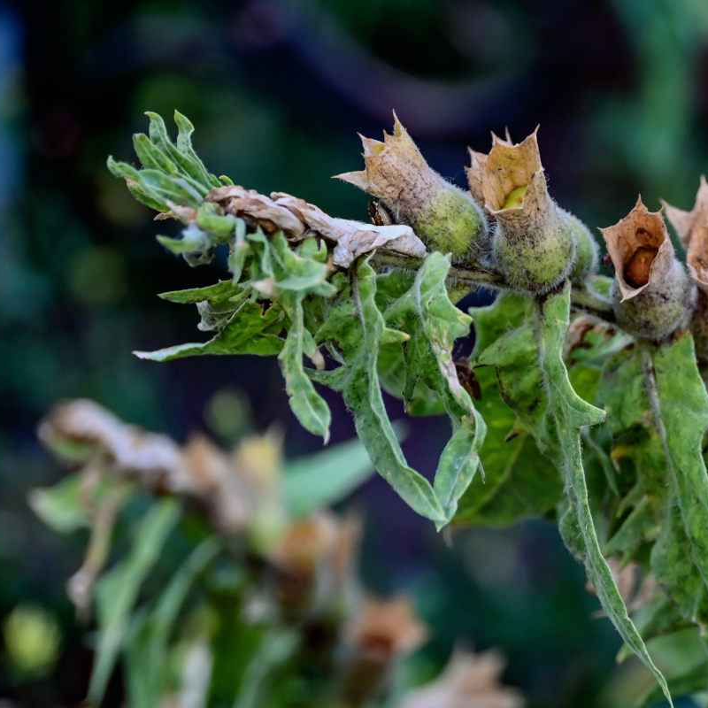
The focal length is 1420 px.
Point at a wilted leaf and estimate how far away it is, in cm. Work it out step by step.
Pixel: (368, 395)
Edge pixels: (357, 264), (437, 524)
Size in the image = √((437 - 357)² + (524 - 264)²) = 272 px
Physical size ≈ 3.5 cm
Depth = focal length × physical size / size in the image = 1420 × 3.5 / 272 = 18.3 cm
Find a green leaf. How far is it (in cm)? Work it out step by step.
Pixel: (557, 434)
Edge pixels: (511, 313), (669, 699)
Size in the image = √((669 - 511)² + (699 - 313)²) = 417 px
Physical size ≈ 5.7 cm
Depth = focal length × physical size / size in the image = 1420 × 5.7 / 417 = 19.4 cm
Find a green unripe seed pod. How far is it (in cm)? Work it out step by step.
Pixel: (523, 217)
Edge pixels: (495, 135), (549, 290)
Size in the image = √((549 - 495)² + (290 - 135)²) = 164 px
Physical size ≈ 2.3 cm
Depth = focal length × physical size / size in the image = 1420 × 2.3 / 164 = 19.9 cm
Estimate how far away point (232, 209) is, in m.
0.180
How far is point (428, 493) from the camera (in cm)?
17.9
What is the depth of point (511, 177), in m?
0.197
